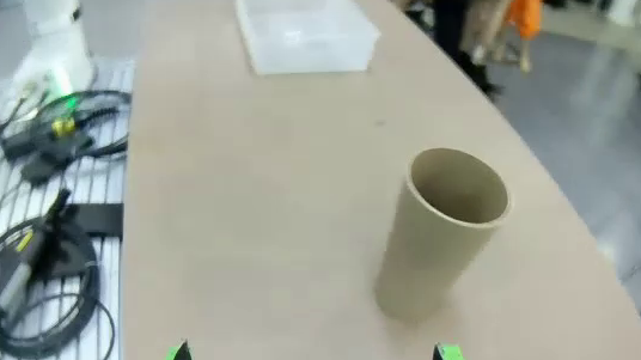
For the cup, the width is 71 mm.
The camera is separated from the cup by 301 mm.
